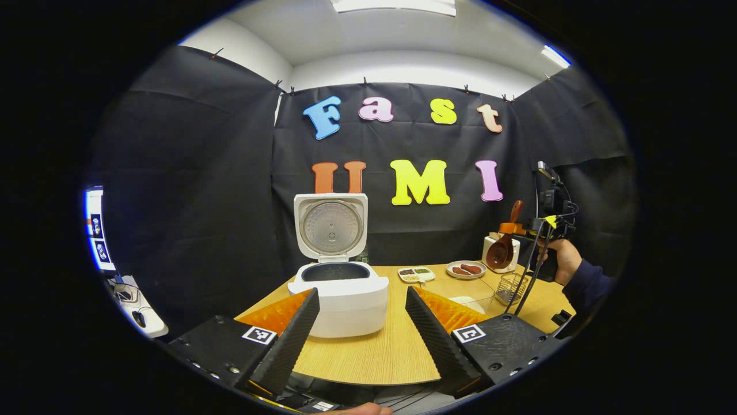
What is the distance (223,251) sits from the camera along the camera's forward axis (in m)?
0.649

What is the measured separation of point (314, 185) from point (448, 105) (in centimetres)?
102.1

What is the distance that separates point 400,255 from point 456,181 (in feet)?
1.855

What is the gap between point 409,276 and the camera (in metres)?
0.710

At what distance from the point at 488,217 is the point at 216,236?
144.7 centimetres

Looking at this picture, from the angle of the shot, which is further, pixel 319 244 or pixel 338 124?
pixel 338 124

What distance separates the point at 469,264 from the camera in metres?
0.753

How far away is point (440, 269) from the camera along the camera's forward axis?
2.579ft

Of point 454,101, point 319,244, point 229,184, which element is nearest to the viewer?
point 319,244

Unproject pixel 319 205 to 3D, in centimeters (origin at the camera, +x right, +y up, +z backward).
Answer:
(-13.8, 1.6, -51.9)

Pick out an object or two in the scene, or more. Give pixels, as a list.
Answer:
- wire chopstick holder [505,288]
- worktop [380,351]

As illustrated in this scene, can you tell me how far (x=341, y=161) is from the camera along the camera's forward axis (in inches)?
38.68

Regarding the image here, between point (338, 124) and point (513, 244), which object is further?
point (338, 124)

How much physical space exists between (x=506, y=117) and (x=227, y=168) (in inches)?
66.15

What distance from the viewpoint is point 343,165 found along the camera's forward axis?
98.1 centimetres

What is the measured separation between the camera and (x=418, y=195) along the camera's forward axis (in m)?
0.963

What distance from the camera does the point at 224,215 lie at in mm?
675

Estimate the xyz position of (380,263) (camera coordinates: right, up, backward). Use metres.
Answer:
(0.071, -0.333, -0.985)
